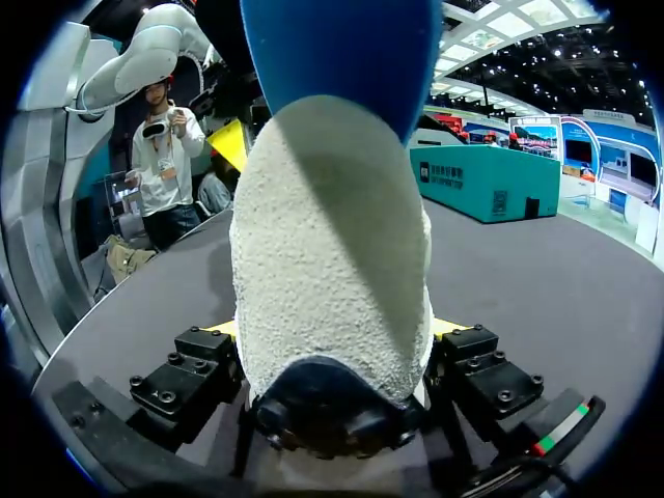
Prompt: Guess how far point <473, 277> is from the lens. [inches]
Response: 7.4 inches

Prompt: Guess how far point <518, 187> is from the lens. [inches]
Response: 12.1 inches

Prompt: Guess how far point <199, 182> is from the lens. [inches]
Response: 59.5 inches

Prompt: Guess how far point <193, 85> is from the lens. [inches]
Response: 74.0 inches

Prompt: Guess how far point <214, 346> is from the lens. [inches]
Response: 2.5 inches

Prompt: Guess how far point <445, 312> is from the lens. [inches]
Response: 5.9 inches

